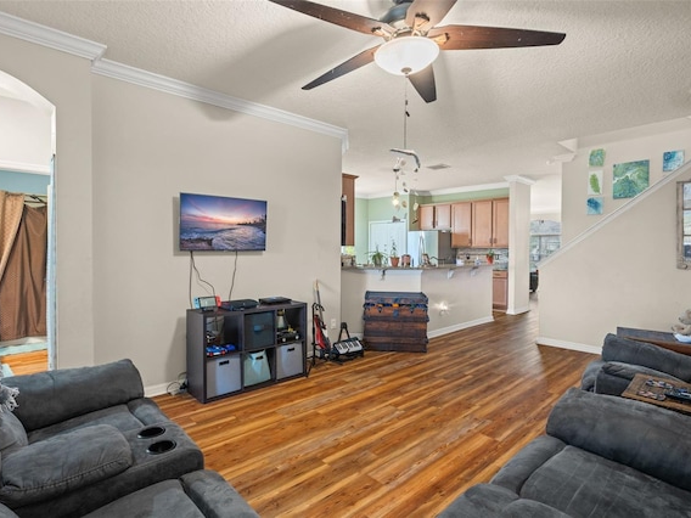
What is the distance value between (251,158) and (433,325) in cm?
359

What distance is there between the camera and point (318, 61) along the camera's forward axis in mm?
2923

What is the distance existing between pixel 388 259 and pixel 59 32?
5018 millimetres

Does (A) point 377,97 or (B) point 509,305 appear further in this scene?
(B) point 509,305

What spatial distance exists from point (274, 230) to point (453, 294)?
10.7 ft

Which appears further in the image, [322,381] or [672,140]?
[672,140]

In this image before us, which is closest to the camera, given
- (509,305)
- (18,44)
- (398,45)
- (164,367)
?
(398,45)

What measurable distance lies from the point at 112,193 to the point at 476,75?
321cm

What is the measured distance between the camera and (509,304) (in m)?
7.74

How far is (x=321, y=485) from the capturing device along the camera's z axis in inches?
81.0

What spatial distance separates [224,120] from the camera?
3.61 meters

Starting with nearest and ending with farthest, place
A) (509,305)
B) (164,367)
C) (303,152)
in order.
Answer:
(164,367) < (303,152) < (509,305)

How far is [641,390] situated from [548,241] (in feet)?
40.7

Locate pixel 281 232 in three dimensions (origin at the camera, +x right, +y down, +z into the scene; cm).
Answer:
(-72, -29, 410)

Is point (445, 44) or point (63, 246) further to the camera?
point (63, 246)

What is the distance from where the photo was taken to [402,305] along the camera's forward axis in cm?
486

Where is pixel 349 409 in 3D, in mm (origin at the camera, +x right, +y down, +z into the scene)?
(31, 1238, 3045)

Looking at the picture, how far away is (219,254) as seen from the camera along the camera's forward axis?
11.9 ft

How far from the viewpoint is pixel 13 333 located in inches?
182

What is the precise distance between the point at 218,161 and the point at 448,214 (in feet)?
20.9

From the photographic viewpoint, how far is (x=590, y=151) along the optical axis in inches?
211

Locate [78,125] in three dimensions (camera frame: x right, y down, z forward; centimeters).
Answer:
(-195, -97, 262)

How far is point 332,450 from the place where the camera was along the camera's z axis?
242cm
